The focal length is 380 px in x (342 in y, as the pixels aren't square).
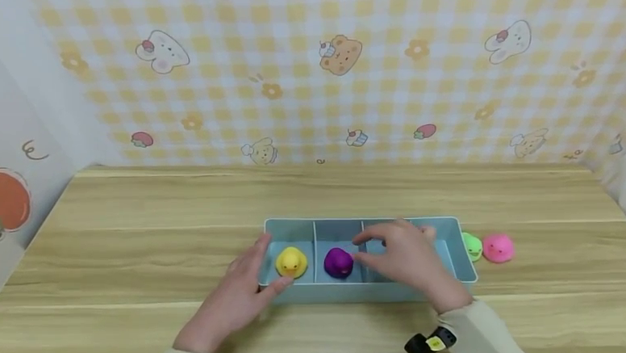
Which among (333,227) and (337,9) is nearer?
(337,9)

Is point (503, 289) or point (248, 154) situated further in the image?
point (248, 154)

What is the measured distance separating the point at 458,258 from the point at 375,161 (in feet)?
0.874

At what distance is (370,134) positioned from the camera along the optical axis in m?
0.687

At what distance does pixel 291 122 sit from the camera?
2.154ft

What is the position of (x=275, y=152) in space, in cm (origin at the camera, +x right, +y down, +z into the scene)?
(-7.1, -5.0, 71.4)

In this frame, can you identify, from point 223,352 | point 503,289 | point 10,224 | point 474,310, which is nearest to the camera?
point 474,310

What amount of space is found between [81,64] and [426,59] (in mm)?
517

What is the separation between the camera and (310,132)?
675mm

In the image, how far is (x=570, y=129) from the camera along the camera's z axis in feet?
2.202

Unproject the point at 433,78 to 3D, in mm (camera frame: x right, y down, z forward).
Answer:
(192, -172, 594)

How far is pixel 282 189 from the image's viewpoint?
0.695 metres

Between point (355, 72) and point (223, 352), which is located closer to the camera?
point (223, 352)

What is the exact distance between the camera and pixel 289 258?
0.536 m

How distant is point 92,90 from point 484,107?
645 millimetres

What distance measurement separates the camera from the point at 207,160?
2.409 ft

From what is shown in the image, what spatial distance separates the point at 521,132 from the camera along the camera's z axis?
678 millimetres

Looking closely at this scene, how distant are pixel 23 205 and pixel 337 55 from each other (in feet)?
1.858

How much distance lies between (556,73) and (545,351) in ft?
1.505

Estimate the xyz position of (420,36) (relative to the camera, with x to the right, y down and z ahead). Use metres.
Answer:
(0.157, -0.227, 0.546)

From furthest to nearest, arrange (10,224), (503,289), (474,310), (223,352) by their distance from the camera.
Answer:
(10,224), (503,289), (223,352), (474,310)

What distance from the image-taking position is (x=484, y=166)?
726 mm

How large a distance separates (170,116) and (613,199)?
801 millimetres
